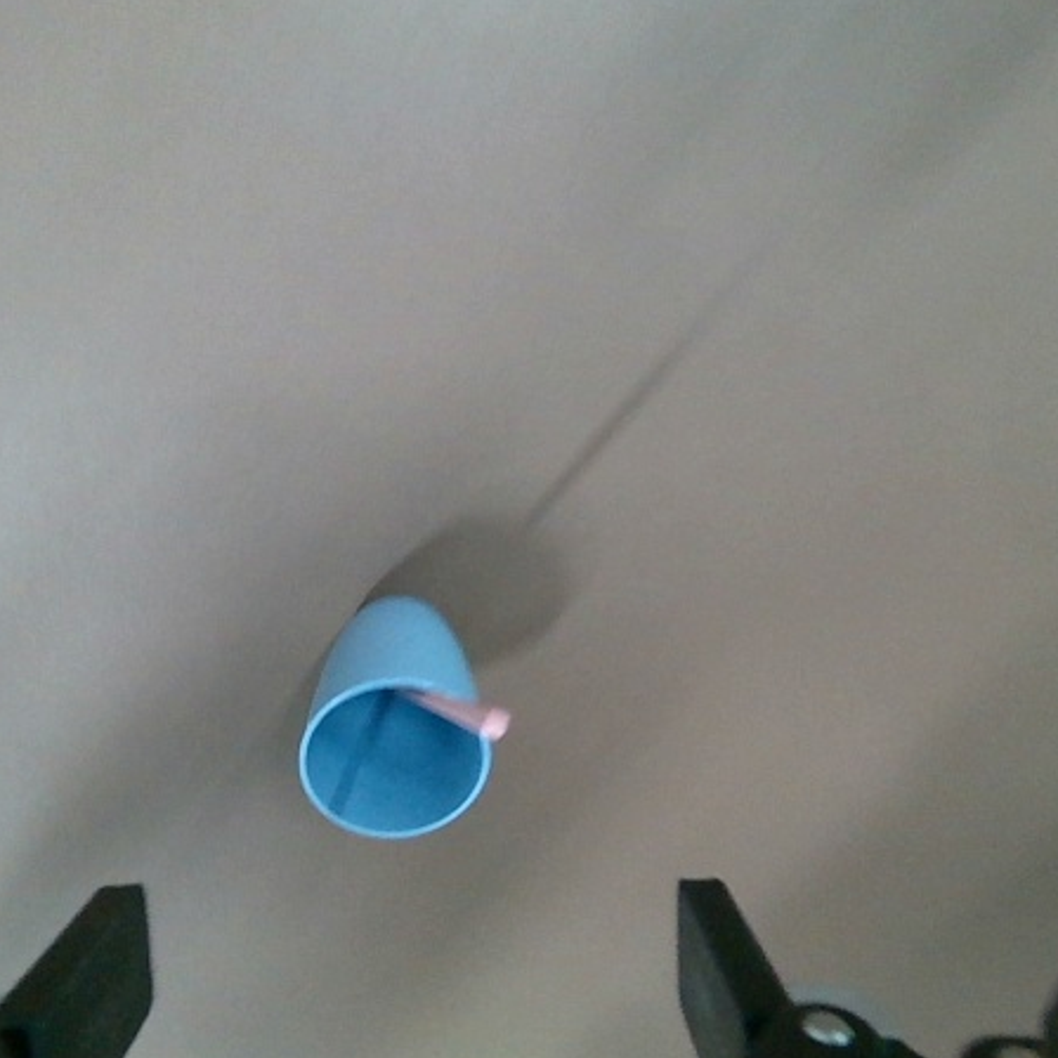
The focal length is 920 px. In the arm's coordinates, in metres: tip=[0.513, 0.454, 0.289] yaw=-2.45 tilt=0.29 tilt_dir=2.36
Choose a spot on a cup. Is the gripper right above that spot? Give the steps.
Cup: at (397, 754)
Spot straight below the gripper: (426, 445)
Error right in the picture ≈ -0.016 m
Error up in the picture ≈ -0.134 m
Picture right, in the arm's axes = (cos(yaw), sin(yaw)) = (cos(-2.45), sin(-2.45)) = (-0.770, -0.638)
Picture up, in the arm's axes = (-sin(yaw), cos(yaw)) = (0.638, -0.770)
Move = error right × picture right + error up × picture up = -0.016 × (-0.770, -0.638) + (-0.134) × (0.638, -0.770) = (-0.073, 0.113) m
Target = tip + move = (0.513, 0.454) + (-0.073, 0.113) = (0.440, 0.567) m
Length of the move = √((-0.073)² + 0.113²) = 0.135 m
Lined up (within 0.02 m)? 0.135 ≥ 0.02, so no
